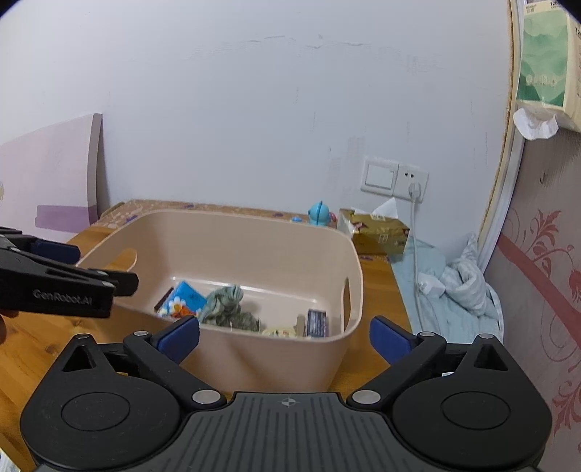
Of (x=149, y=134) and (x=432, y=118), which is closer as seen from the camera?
(x=432, y=118)

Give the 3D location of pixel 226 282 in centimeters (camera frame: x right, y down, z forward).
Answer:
(-9.8, 4.1, 41.2)

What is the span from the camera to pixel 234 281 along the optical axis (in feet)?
1.344

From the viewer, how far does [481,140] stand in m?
0.537

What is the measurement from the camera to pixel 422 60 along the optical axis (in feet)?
1.536

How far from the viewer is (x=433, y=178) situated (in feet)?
2.018

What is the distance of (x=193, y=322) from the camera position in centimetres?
11.8

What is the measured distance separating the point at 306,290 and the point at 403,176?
430 mm

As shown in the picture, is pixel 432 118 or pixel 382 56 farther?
pixel 432 118

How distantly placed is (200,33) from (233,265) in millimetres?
605

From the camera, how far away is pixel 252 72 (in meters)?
0.542

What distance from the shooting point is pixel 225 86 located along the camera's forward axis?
56.5cm

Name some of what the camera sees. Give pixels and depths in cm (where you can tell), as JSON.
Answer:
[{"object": "blue tissue pack", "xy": [183, 299], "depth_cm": 29.8}, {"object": "dark small box", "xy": [317, 321], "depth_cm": 33.4}, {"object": "beige plastic bin", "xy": [254, 221], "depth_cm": 36.5}, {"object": "plugged cable", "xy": [414, 236]}]

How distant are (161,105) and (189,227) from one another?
1.549 ft

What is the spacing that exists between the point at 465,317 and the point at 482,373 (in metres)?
0.540

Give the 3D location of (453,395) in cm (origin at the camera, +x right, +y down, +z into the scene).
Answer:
(4.0, 3.4, 5.1)

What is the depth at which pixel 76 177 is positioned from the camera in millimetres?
629

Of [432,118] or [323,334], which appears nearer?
[323,334]
